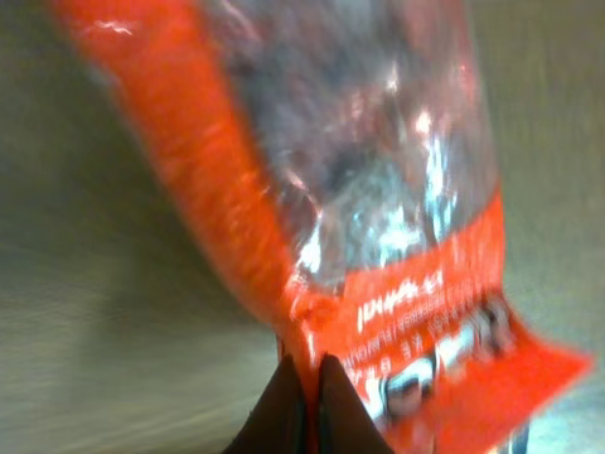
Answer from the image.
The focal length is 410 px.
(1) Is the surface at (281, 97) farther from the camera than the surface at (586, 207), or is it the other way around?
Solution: the surface at (586, 207)
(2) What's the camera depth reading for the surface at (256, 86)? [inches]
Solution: 4.8 inches
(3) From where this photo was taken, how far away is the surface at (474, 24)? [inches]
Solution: 5.6 inches
